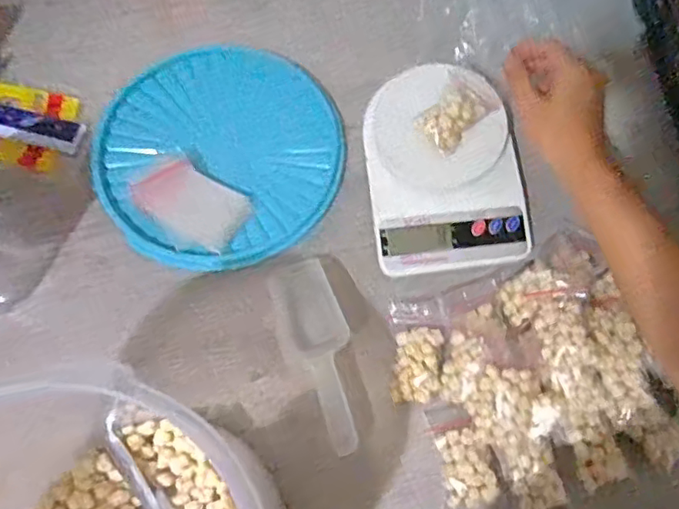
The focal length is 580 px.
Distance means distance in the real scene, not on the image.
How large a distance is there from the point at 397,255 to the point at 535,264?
0.11 meters

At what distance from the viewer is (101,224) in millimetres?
512

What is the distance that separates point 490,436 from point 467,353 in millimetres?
63

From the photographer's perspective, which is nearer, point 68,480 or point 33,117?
point 68,480

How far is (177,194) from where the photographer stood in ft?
1.66

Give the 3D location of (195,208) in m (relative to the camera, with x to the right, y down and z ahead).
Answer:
(-0.119, -0.039, 0.504)

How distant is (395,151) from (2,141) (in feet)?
1.11

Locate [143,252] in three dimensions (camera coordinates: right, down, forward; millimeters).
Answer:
(-159, -2, 500)

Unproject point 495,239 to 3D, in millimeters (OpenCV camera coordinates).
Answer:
(132, -13, 474)

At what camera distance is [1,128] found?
1.780 feet

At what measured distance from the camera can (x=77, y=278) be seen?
1.630 ft

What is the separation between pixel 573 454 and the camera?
425 millimetres

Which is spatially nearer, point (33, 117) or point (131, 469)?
point (131, 469)

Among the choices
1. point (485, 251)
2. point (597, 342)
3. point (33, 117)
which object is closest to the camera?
point (597, 342)

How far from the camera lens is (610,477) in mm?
418

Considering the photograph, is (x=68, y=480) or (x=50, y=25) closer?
(x=68, y=480)

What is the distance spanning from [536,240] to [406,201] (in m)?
0.12

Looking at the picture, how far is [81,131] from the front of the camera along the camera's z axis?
0.54 metres

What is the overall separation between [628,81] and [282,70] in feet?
1.05

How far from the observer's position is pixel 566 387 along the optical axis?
41.9 centimetres

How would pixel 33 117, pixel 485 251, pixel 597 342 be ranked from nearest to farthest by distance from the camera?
pixel 597 342
pixel 485 251
pixel 33 117

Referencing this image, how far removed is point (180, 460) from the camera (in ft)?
1.47

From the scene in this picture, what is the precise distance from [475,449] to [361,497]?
0.10m
